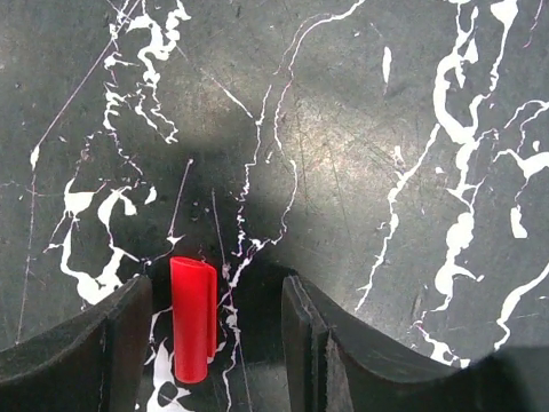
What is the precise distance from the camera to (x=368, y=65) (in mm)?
146

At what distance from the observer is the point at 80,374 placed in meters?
0.072

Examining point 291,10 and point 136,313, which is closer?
point 136,313

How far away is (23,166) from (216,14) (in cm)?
7.8

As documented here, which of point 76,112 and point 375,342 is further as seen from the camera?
point 76,112

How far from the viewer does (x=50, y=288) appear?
0.146 m

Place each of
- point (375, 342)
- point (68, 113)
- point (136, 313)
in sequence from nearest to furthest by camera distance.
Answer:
1. point (375, 342)
2. point (136, 313)
3. point (68, 113)

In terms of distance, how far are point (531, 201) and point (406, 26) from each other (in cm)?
7.1

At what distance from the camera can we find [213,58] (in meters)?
0.141

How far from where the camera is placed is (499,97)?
0.493ft

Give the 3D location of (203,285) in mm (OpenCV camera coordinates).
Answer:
(-23, 25, 141)

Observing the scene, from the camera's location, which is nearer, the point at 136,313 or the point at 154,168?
the point at 136,313

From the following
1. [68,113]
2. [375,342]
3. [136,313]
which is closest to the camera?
[375,342]

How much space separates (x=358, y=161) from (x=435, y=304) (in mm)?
57

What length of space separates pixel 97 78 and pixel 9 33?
0.098 ft

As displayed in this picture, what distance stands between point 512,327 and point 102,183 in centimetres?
14.9

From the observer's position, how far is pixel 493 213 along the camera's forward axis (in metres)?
0.155

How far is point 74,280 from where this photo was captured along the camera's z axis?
0.146 meters

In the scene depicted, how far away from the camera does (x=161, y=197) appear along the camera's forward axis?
14.5cm

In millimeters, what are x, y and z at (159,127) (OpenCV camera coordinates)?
(-37, -25, 142)

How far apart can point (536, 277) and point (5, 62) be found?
0.189 meters

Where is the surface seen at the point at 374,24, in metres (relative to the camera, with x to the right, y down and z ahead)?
(0.031, -0.056, 0.144)

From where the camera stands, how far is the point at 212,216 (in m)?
0.147
